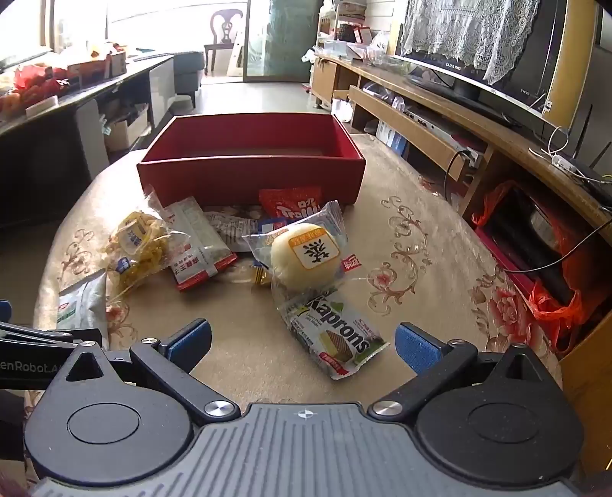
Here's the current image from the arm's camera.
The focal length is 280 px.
distance from camera to point (394, 119) (m): 0.71
far object point (220, 100) vs the red box at pixel (251, 168): point (220, 100)
distance from camera to point (218, 38) (m): 2.60
point (246, 67) distance from viewpoint (m): 2.22
viewer distance to point (467, 297) (m): 0.28
